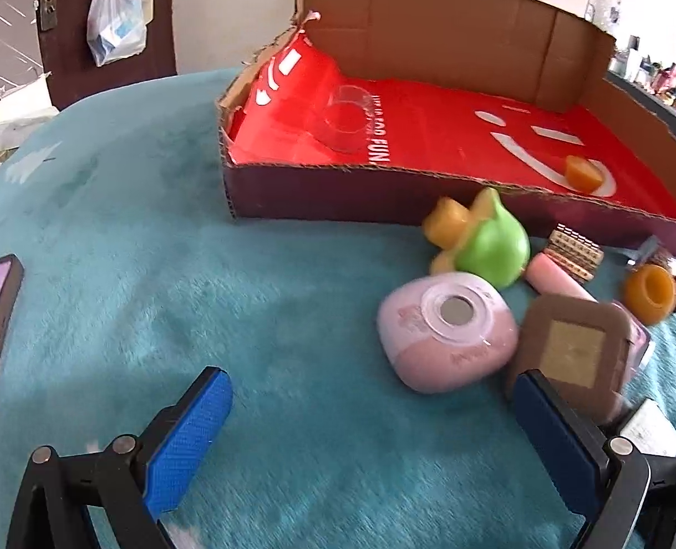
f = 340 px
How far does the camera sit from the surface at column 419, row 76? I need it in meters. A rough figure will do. 0.34 meters, roughly.
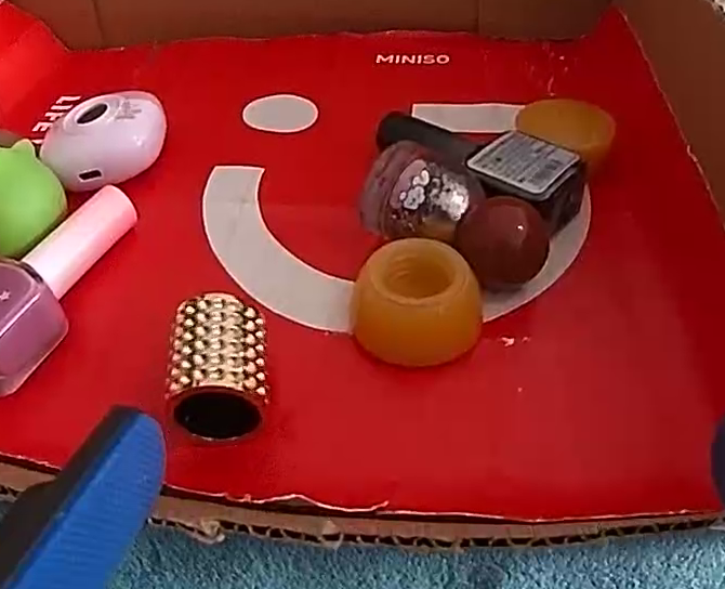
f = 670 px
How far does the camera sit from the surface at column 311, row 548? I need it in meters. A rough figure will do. 0.15 meters, roughly.
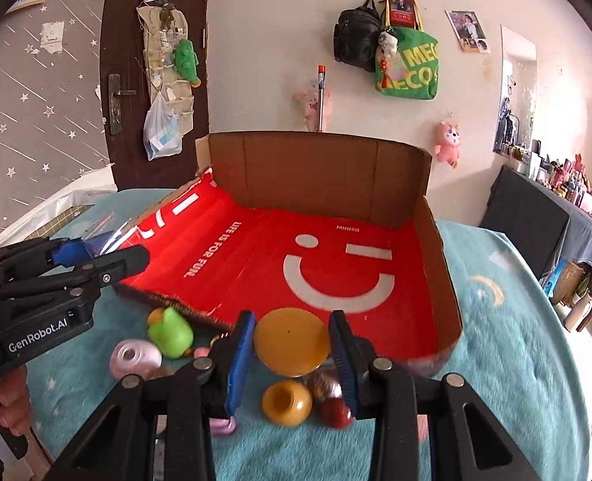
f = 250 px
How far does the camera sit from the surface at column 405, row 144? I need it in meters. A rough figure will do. 0.31 meters, roughly.
